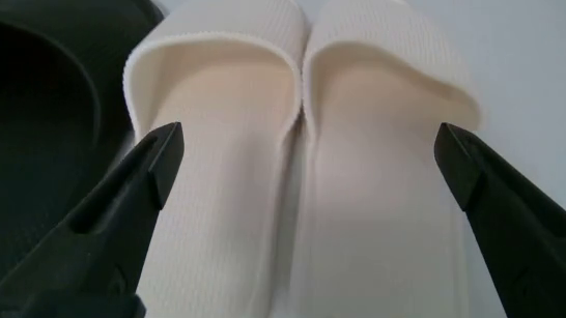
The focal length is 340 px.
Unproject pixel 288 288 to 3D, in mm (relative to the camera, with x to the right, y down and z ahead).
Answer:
(3, 63, 166)

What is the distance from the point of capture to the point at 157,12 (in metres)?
0.278

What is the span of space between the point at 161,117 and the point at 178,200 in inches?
2.38

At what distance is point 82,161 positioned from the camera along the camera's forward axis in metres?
0.201

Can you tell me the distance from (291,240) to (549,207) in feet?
0.392

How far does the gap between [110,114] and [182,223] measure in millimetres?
87

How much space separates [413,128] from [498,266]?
134 mm

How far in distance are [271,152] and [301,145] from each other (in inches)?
0.74

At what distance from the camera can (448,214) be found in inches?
7.17

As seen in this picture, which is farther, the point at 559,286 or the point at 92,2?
the point at 92,2

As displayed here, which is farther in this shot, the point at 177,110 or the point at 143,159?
the point at 177,110

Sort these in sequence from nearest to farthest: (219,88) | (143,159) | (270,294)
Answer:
(143,159)
(270,294)
(219,88)

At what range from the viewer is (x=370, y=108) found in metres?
0.216

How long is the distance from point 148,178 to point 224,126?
11.9 cm

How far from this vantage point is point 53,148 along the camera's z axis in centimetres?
20.5

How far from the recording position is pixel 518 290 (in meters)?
0.079

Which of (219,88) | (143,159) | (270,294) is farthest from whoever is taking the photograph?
(219,88)

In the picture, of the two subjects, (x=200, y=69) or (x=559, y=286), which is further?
(x=200, y=69)

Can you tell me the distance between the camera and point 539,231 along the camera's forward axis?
0.073 meters

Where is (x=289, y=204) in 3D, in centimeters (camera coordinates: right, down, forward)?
(0.4, 2.5, 18.9)

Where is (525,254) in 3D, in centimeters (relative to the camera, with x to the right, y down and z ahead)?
(5.5, 2.2, 7.6)

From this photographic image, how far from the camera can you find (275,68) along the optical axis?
0.232 meters

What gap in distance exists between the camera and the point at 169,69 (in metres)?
0.220
